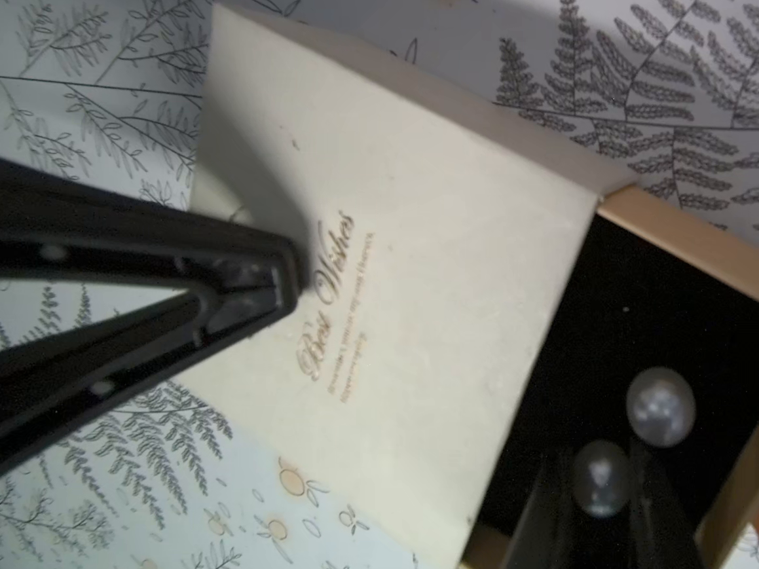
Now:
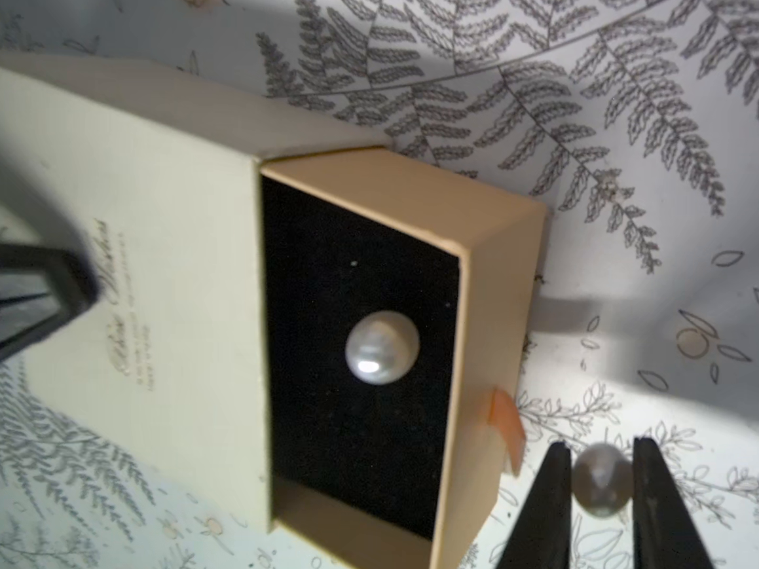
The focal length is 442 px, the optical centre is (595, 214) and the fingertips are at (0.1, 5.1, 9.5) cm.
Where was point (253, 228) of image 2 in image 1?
[564, 264]
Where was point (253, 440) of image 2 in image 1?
[471, 479]
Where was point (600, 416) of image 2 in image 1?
out of view
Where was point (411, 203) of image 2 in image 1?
[753, 271]
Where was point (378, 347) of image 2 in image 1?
[665, 409]
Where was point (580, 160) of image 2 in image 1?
out of view
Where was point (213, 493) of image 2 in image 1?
[398, 525]
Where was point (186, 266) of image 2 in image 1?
[452, 285]
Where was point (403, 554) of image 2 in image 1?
out of view
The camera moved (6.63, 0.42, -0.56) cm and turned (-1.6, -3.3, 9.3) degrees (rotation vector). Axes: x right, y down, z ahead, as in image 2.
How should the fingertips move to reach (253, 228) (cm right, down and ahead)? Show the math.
Same point in image 1: (564, 264)
Lens distortion: small
With the camera's turn undone = (564, 264) rotated by (1.6, 3.3, -9.3) degrees = (597, 254)
Parallax in x = 597 - 253 = 344 px
Pixels from centre = 597 - 595 = 2 px
Depth = (focal length * move right - pixels from centre * move ahead) / parallax = (442 * 6.63 - 2 * (-0.56)) / 344 = (2930.46 - (-1.12)) / 344 = 2931.58 / 344 = 8.5 cm
Right of the camera = (x - centre x) * depth / focal length = (253 - 595) * 8.5 / 442 = -6.6 cm
Down from the camera = (y - centre y) * depth / focal length = (228 - 214) * 8.5 / 442 = 0.3 cm
Offset = (right, down, depth) - fingertips = (-6.6, 0.3, 8.5) - (0.1, 5.1, 9.5) = (-6.7, -4.8, -1.0) cm
If I closed now, would that point be between the fingertips? no
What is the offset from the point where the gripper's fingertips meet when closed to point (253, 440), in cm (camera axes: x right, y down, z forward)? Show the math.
Same point in image 1: (471, 479)
Lens distortion: small
With the camera's turn undone = (471, 479) rotated by (1.6, 3.3, -9.3) degrees = (542, 474)
Parallax in x = 542 - 253 = 289 px
Pixels from centre = 542 - 595 = -53 px
Depth = (focal length * move right - pixels from centre * move ahead) / parallax = (442 * 6.63 - (-53) * (-0.56)) / 289 = (2930.46 - 29.68) / 289 = 2900.78 / 289 = 10.0 cm
Right of the camera: about -7.8 cm
Down from the camera: about 4.8 cm
Offset = (right, down, depth) - fingertips = (-7.8, 4.8, 10.0) - (0.1, 5.1, 9.5) = (-7.9, -0.3, 0.5) cm
If I closed now, would that point be between the fingertips? no
